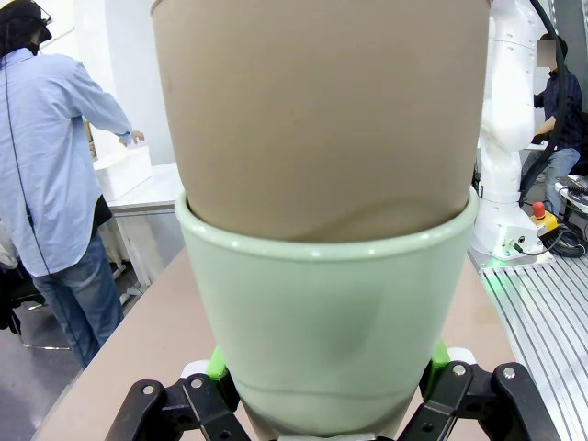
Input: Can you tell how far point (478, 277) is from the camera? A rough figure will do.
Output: about 50cm
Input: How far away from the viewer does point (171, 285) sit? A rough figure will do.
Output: about 60cm
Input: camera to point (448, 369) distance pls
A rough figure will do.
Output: about 9cm
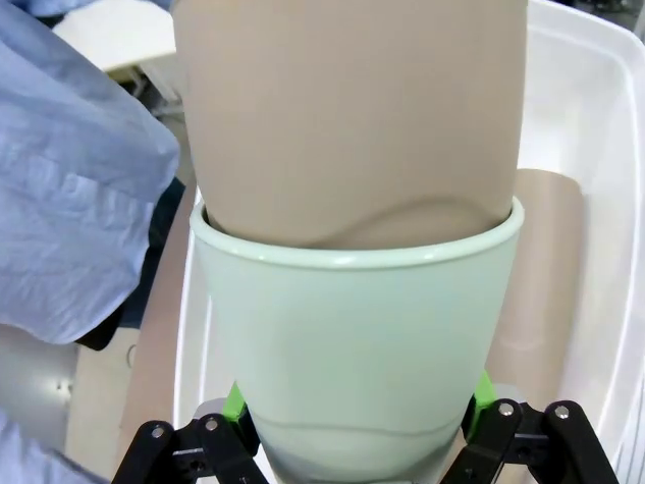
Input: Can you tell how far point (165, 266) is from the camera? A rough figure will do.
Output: about 52cm
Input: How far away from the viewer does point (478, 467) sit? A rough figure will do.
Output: about 7cm
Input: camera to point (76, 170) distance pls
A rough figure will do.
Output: about 43cm
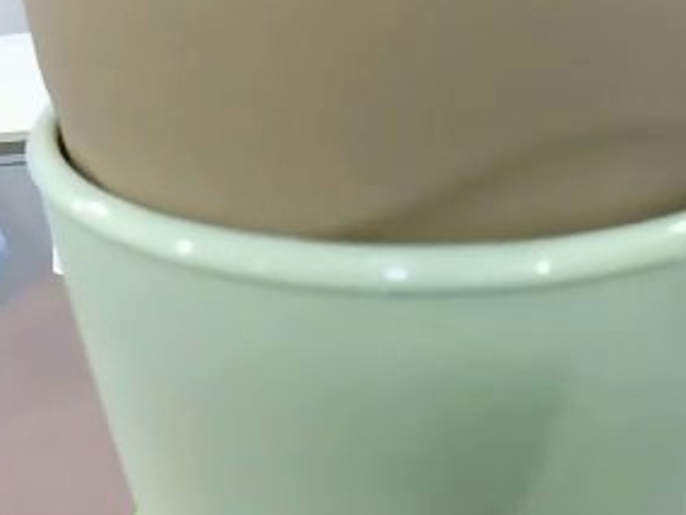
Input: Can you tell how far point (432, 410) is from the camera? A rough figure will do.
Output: about 7cm
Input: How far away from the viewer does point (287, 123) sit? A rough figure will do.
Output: about 6cm
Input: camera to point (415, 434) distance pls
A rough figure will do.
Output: about 7cm
